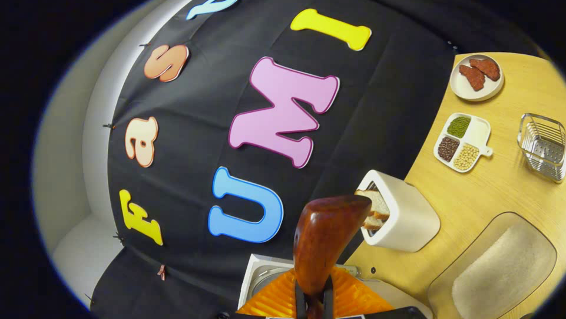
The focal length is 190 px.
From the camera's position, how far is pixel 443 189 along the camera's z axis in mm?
348

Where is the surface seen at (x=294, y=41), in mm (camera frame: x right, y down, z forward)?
(18, -479, 555)

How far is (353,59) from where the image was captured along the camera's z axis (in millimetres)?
543

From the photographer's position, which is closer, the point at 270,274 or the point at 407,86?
the point at 270,274

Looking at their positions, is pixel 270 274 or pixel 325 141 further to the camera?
pixel 325 141

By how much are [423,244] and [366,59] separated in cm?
67.2

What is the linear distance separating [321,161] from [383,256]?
42.3 cm

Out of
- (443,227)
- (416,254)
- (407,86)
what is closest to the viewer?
(443,227)

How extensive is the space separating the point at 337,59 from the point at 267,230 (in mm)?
768

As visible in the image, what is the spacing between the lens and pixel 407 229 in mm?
306

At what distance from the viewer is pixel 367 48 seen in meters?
0.523

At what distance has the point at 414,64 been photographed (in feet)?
1.657

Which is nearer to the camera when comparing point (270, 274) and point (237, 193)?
point (270, 274)

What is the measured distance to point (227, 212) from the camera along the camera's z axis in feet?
2.356

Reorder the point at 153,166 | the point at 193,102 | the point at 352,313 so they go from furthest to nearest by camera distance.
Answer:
the point at 153,166
the point at 193,102
the point at 352,313

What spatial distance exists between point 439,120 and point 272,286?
0.632 meters

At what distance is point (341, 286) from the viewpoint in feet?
0.277

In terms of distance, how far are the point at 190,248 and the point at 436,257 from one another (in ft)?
3.243

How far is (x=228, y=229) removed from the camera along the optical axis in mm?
719

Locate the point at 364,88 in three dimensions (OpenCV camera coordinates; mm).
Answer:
(261, -283, 563)

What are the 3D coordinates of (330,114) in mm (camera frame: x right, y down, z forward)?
(150, -170, 601)

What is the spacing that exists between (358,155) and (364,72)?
0.340m

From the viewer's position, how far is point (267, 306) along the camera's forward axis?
0.069m
